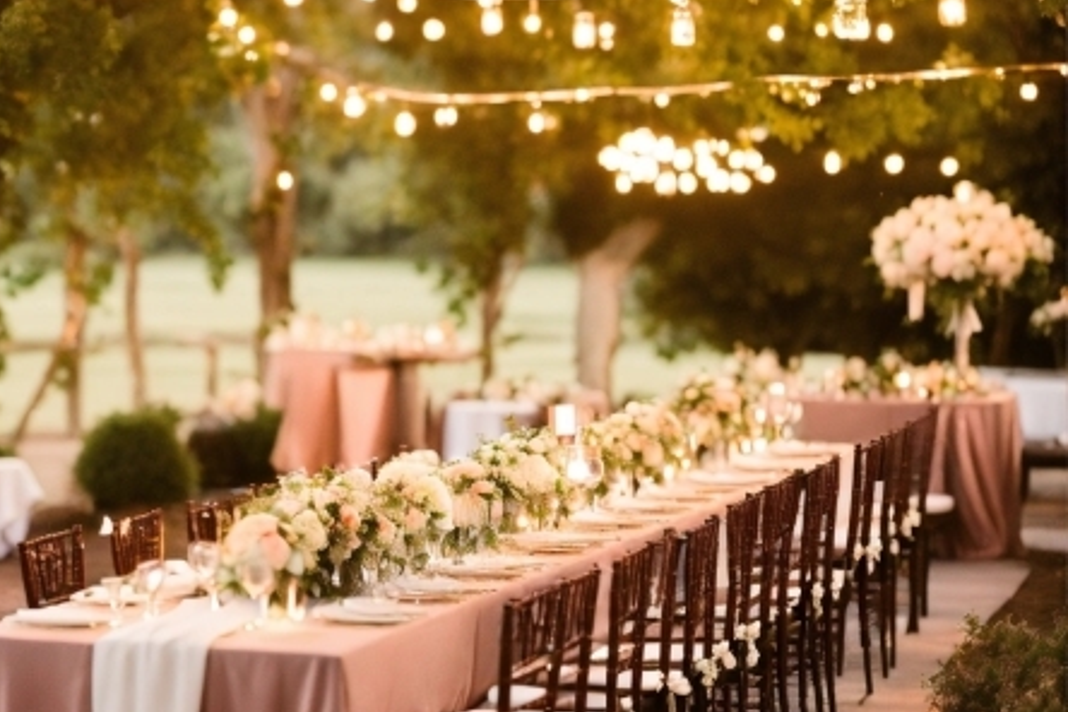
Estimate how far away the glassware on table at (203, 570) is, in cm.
690.2
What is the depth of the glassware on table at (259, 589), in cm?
643.8
